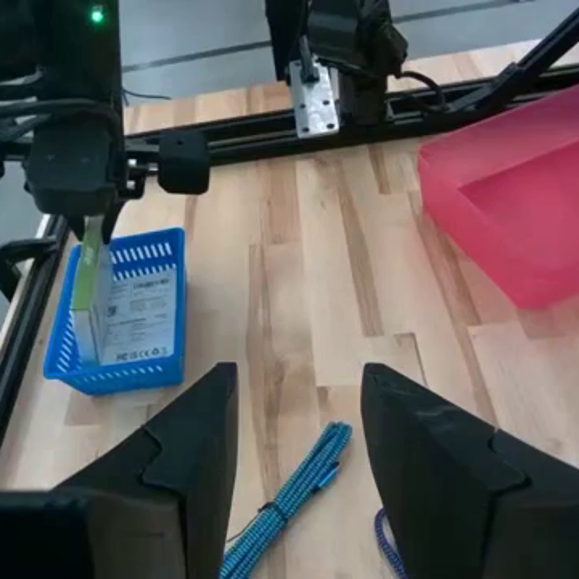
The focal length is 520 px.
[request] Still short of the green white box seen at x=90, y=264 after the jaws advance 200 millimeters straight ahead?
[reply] yep
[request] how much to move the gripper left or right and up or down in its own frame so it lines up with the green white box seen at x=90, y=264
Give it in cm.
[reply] Shift 14.8 centimeters to the left and 7.0 centimeters down.
